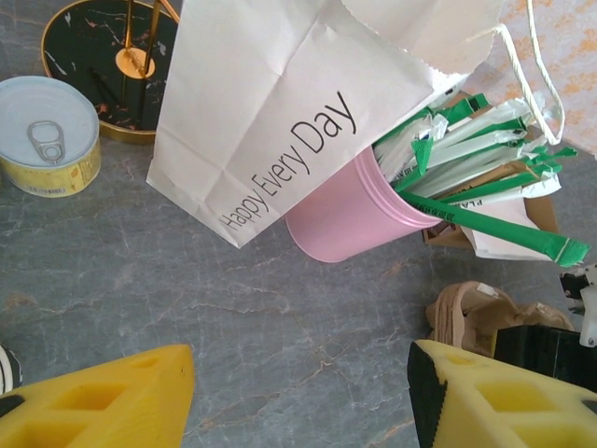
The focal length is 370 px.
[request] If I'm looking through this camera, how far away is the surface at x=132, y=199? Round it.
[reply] 0.34m
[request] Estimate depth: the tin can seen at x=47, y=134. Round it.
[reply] 0.27m
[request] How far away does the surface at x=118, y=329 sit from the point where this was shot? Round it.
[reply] 0.30m
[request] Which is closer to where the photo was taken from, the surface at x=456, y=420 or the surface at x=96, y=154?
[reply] the surface at x=456, y=420
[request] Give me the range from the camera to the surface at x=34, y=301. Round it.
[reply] 0.28m
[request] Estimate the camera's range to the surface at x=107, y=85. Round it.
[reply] 0.34m
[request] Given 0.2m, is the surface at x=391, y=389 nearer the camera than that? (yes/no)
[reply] no
